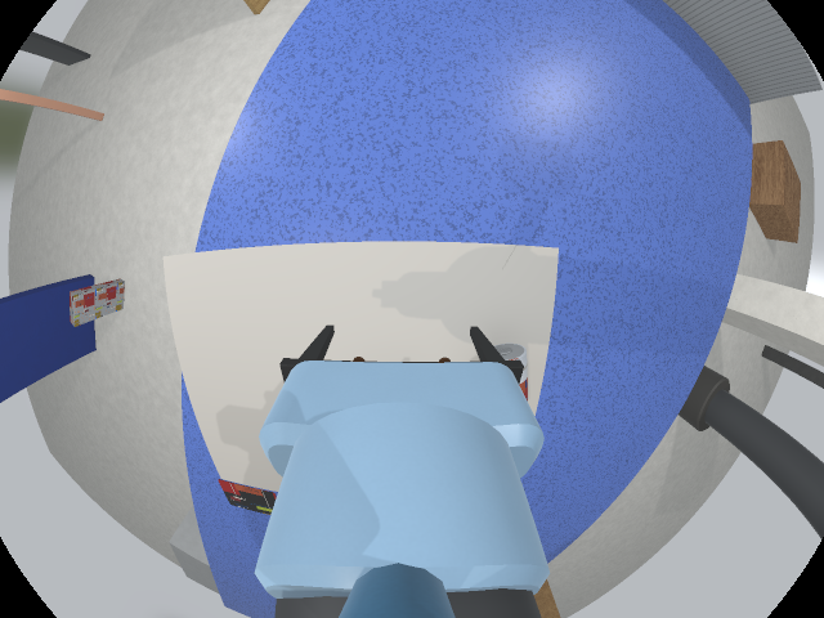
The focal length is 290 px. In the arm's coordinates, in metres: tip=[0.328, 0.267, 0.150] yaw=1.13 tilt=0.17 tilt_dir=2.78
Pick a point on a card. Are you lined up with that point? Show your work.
Card: pixel (249, 497)
Going straight down, the gripper lands at: (403, 305)
Offset right in the picture ~ -0.196 m
Offset up in the picture ~ -0.254 m
Picture right, in the arm's axes = (cos(yaw), sin(yaw)) = (cos(1.13), sin(1.13)) = (0.427, 0.904)
Picture up, in the arm's axes = (-sin(yaw), cos(yaw)) = (-0.904, 0.427)
Move = offset right * picture right + offset up * picture up = -0.196 * (0.427, 0.904) + (-0.254) * (-0.904, 0.427) = (0.146, -0.286) m
Goal = tip + move = (0.328, 0.267) + (0.146, -0.286) = (0.474, -0.019) m
Distance to move = sqrt(0.146**2 + (-0.286)**2) = 0.321 m
Lined up (within 0.02 m)? 0.321 >= 0.02, so no
